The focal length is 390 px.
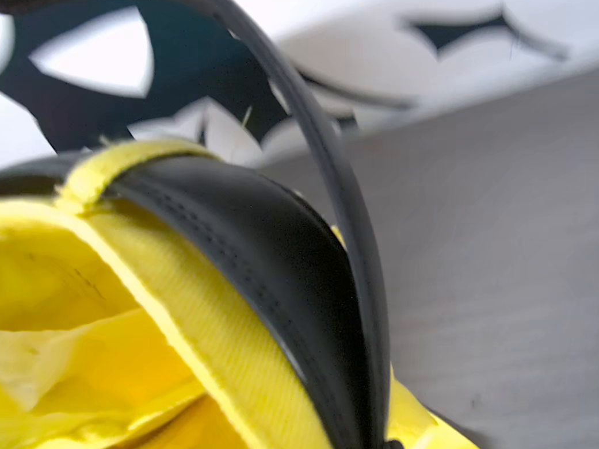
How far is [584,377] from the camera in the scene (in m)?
0.245

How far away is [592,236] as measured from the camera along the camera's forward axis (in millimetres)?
274

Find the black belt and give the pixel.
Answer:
[259,231]

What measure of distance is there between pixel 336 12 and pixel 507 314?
26.6 centimetres

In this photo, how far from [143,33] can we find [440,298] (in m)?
0.321

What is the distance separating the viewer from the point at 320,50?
349mm

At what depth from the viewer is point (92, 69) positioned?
0.383 m

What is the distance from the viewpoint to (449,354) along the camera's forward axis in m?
0.295

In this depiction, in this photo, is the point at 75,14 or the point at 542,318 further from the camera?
the point at 75,14

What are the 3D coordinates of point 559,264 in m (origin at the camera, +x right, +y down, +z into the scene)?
(0.208, 0.030, 0.279)

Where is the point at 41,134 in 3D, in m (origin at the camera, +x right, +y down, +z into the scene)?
(-0.265, -0.088, 0.463)

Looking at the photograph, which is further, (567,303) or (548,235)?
(548,235)

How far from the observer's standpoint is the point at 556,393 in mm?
250

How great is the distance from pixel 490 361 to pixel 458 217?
0.120m

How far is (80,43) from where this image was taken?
0.360 metres

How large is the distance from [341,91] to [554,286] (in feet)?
0.844

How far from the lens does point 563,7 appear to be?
29.9cm

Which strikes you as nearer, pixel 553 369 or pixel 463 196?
pixel 553 369
